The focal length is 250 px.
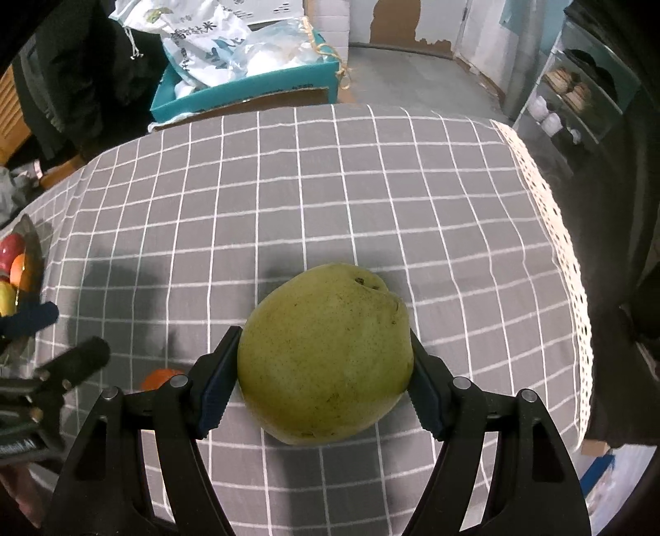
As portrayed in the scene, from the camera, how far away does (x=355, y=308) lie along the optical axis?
76 millimetres

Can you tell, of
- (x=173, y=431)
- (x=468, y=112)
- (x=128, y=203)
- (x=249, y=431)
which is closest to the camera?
(x=173, y=431)

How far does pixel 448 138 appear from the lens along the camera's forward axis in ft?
0.745

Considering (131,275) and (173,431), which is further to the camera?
(131,275)

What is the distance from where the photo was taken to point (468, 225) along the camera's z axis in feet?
0.676

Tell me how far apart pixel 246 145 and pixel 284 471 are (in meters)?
0.293

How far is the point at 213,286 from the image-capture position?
0.653ft

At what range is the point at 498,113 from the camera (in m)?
0.869

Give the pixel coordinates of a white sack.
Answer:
[198, 37]

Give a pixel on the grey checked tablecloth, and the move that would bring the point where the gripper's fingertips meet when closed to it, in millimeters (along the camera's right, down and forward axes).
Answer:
(330, 185), offset (9, -112, 99)

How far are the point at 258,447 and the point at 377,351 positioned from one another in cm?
13.8

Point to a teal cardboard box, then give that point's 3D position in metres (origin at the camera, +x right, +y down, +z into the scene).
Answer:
(247,90), at (-0.124, -0.303, 0.350)

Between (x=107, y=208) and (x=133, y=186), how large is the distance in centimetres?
4.2

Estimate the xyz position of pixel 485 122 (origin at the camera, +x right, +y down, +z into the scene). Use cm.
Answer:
(20.7, -17.9, 22.8)

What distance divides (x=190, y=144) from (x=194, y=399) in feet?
0.885

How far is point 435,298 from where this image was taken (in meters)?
0.187

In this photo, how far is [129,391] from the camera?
157 millimetres

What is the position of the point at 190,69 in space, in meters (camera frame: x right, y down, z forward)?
(-0.253, -0.388, 0.338)

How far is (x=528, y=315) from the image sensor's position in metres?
0.167

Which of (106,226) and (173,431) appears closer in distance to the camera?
(173,431)

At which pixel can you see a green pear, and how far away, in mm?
(325, 354), 71 mm
